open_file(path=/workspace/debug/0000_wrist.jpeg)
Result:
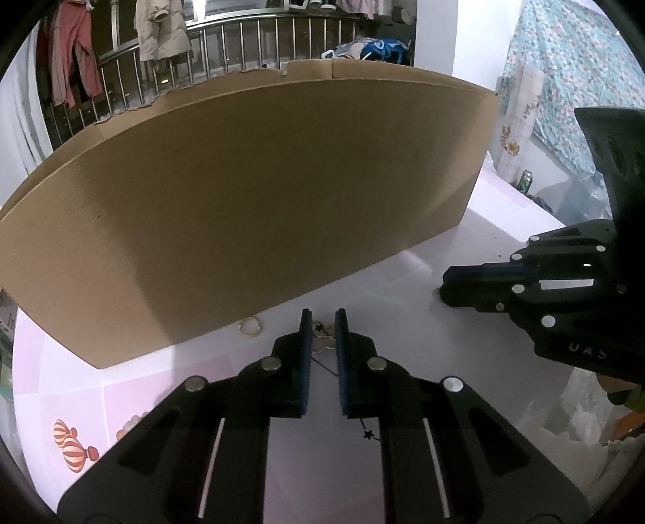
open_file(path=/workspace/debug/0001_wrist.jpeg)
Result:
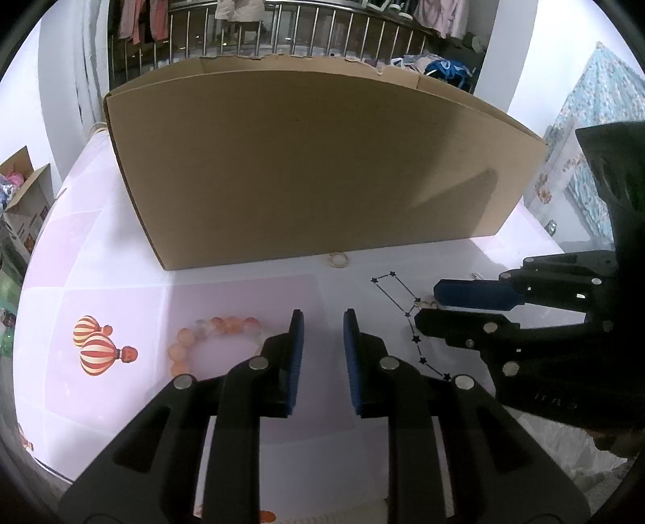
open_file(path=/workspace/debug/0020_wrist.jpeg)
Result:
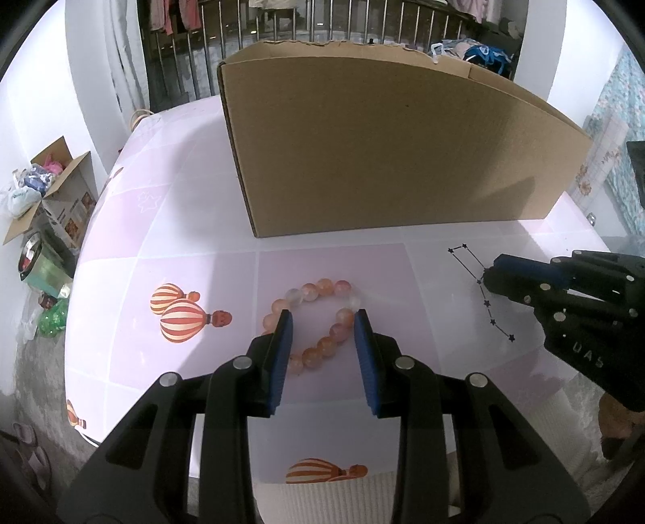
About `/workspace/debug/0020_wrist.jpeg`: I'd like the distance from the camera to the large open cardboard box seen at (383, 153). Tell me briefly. Somewhere near 0.121 m.
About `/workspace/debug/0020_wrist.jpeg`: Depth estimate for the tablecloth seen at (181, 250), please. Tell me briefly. Roughly 0.156 m.
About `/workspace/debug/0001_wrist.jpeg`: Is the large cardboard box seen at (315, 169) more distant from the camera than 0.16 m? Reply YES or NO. NO
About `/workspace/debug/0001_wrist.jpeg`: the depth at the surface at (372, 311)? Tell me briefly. About 0.141 m from the camera.
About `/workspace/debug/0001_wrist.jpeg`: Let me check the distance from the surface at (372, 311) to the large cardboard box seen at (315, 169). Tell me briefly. 0.085 m or so.
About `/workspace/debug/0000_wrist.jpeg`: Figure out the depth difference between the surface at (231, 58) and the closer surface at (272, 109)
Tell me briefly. The surface at (231, 58) is farther by 1.388 m.
